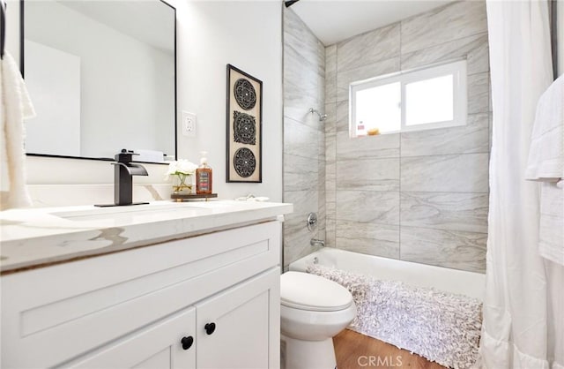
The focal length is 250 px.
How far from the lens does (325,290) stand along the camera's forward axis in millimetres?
1323

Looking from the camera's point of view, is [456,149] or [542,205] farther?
[456,149]

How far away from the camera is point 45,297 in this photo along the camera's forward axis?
0.39 metres

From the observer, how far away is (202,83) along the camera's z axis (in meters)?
1.34

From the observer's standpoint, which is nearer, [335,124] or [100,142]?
[100,142]

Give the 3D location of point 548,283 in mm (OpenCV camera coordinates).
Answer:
(1210, 450, 1118)

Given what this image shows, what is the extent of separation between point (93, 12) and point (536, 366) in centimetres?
236

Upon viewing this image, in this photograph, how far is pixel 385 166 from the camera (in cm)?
231

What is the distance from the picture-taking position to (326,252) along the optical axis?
2424 mm

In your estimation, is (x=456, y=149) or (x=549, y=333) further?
(x=456, y=149)

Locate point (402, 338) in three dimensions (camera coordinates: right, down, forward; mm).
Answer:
(742, 948, 1520)

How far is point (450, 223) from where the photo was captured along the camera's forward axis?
204cm

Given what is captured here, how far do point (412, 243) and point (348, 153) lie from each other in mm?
1018

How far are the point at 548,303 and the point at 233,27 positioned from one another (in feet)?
7.13

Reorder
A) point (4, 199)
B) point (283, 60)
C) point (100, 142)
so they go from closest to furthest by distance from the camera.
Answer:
point (4, 199)
point (100, 142)
point (283, 60)

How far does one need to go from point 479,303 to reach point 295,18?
2.45 metres

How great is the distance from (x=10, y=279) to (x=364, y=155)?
241 cm

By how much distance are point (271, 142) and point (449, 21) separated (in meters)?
1.79

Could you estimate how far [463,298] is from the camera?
56.5 inches

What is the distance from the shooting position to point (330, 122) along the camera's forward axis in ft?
8.55

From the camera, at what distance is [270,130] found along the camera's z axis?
6.08 feet

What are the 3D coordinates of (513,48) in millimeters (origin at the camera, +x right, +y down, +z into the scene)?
(1149, -676, 1224)

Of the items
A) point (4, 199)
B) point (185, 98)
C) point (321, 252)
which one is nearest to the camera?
point (4, 199)
